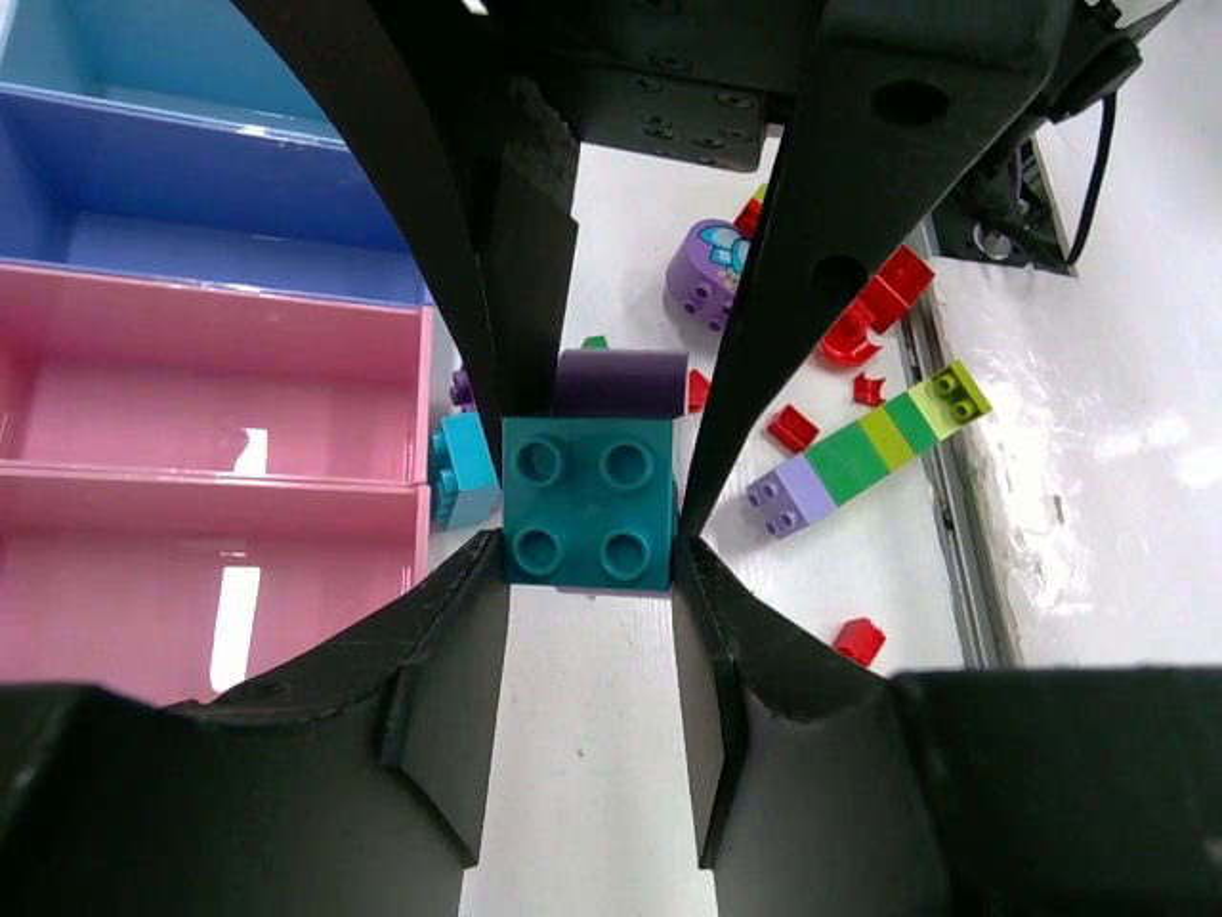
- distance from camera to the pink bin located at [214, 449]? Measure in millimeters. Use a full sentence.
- The z-distance from the camera to the pink bin located at [214, 449] is 323mm.
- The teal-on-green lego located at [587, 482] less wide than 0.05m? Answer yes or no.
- yes
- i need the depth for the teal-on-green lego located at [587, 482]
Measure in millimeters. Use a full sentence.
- The teal-on-green lego located at [587, 482] appears at a camera distance of 134mm.
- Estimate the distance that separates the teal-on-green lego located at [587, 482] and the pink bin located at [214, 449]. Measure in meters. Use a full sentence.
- A straight line from the teal-on-green lego located at [587, 482] to the pink bin located at [214, 449] would be 0.254m long.
